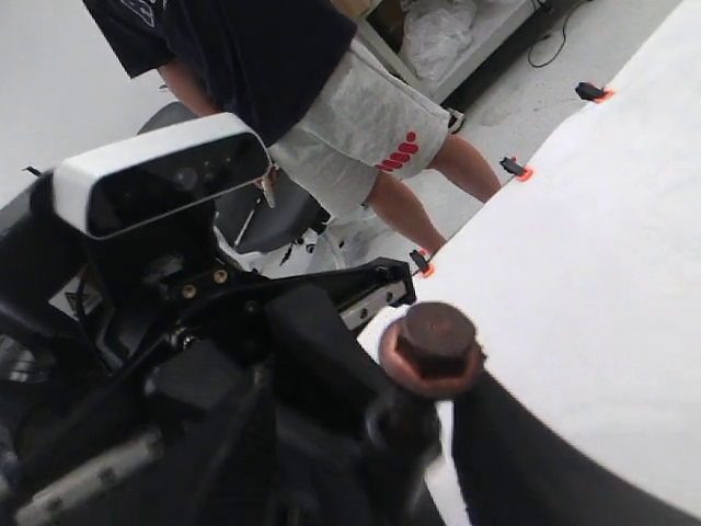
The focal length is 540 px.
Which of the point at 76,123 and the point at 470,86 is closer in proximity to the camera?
the point at 470,86

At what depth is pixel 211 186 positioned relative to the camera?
175 millimetres

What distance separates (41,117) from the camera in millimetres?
3319

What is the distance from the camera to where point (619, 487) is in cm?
7.6

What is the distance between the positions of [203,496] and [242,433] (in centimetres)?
2.2

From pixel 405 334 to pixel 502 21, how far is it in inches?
98.07

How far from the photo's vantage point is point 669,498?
338 millimetres

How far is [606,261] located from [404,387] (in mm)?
406

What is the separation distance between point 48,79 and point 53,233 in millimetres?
3656

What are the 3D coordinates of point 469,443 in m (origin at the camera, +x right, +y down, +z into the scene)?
(0.022, 0.040, 0.108)

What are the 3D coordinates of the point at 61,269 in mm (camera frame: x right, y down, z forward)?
(-95, 9, 175)

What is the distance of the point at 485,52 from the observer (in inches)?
93.39

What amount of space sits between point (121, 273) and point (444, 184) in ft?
6.178

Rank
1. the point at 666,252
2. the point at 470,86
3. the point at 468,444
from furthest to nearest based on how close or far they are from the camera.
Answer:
1. the point at 470,86
2. the point at 666,252
3. the point at 468,444

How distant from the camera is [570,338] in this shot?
0.451 metres

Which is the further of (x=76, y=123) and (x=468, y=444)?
(x=76, y=123)

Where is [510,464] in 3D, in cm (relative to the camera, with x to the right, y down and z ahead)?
(2.5, 3.6, 8.7)

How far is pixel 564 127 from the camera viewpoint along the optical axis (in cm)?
59.5

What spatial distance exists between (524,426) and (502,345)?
42.4 cm

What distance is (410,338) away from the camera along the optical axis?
110 mm

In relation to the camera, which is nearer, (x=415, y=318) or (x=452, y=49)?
(x=415, y=318)

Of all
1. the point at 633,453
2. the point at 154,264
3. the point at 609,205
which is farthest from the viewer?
the point at 609,205

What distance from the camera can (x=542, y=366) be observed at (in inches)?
17.90
